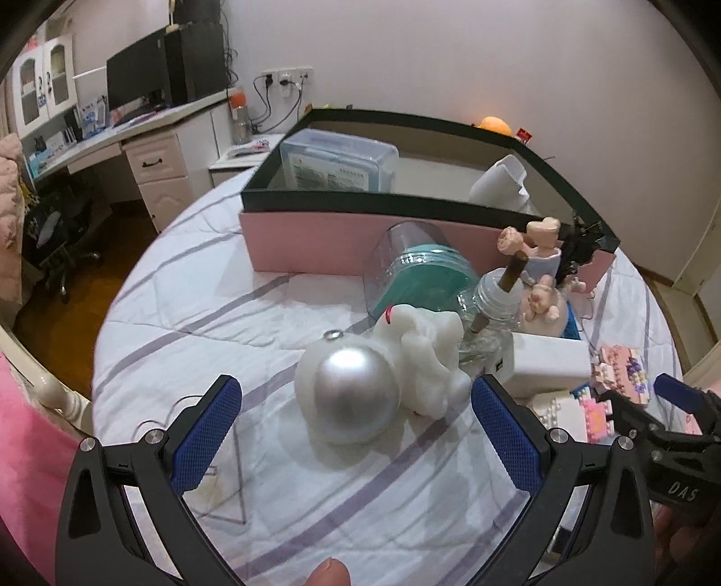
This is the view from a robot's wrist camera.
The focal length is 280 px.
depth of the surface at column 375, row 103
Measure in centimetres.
Estimated at 104.3 centimetres.
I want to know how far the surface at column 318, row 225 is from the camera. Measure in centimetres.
Estimated at 15.3 centimetres.
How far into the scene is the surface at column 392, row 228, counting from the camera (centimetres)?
Close to 14.4 centimetres.
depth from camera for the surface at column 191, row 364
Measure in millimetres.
It's roughly 130 millimetres from the lens.
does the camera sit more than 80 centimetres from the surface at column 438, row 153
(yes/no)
No.
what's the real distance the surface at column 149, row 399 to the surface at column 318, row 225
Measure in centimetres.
That's roughly 13.8 centimetres.
